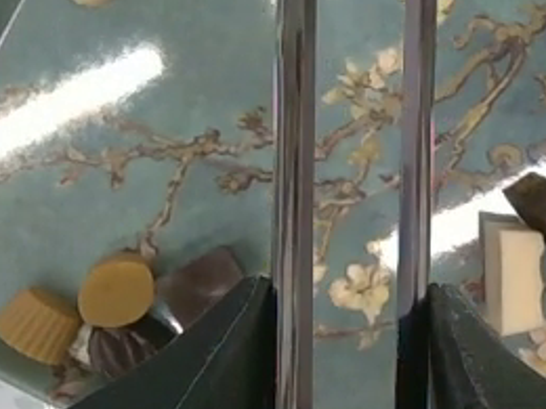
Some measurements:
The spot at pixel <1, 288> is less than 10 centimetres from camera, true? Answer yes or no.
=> no
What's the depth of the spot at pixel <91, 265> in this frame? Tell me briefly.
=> It's roughly 29 centimetres from the lens.
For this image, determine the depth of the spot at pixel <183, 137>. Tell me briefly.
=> 28 centimetres or so.
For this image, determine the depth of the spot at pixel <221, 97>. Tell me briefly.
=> 28 centimetres, roughly.
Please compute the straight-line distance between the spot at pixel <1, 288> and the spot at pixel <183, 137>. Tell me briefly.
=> Looks like 8 centimetres.
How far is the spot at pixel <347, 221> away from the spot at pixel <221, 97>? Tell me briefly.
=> approx 6 centimetres
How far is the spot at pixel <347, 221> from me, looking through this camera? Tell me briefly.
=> The depth is 28 centimetres.
